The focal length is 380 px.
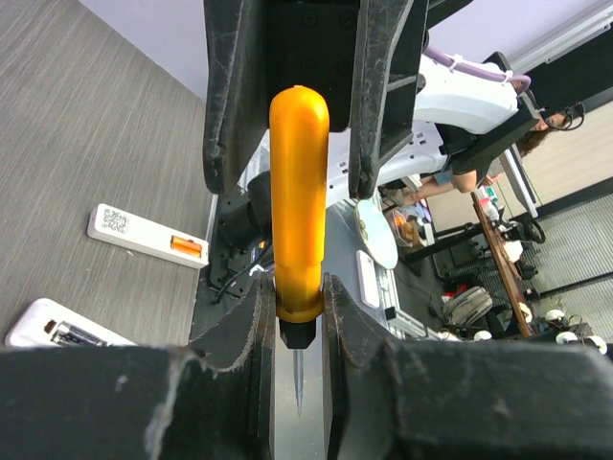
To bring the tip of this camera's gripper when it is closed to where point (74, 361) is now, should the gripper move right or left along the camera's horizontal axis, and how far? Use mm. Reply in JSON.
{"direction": "left", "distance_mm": 17}

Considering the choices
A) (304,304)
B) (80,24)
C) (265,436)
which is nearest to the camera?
(265,436)

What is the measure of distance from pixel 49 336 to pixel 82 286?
0.068 metres

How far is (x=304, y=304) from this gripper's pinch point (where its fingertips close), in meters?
0.026

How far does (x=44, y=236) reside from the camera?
14.64 inches

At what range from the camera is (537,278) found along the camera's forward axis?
3434mm

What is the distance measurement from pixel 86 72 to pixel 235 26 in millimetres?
501

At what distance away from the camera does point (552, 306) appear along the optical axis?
3355mm

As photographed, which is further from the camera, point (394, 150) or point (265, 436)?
point (394, 150)

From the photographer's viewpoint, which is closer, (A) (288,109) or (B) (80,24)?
(A) (288,109)

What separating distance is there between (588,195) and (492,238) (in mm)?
1082

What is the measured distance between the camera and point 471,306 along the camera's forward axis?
3.483m

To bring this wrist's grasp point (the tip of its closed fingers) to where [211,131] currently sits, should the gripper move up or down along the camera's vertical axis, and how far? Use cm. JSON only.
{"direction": "up", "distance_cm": 4.4}

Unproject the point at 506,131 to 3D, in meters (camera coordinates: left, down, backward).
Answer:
(-0.221, -0.111, -0.414)

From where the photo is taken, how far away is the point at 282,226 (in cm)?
11.0

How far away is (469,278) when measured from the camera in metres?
3.733

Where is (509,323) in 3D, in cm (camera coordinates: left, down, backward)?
(-182.0, 82.4, -336.9)

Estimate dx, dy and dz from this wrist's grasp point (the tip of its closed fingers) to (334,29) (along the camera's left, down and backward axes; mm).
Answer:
(-14, -100, -2)

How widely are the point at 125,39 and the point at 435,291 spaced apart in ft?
12.088

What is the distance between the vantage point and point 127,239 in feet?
1.384

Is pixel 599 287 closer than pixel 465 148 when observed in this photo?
No

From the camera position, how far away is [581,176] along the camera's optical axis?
327.1 centimetres

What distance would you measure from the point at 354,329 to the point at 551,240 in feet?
13.104

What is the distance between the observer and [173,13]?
0.593 metres

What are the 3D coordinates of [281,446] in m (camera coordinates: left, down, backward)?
(0.035, 0.281, -0.491)

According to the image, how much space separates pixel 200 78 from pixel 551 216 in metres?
3.677

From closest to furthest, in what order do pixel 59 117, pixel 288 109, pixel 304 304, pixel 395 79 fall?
pixel 288 109, pixel 304 304, pixel 395 79, pixel 59 117
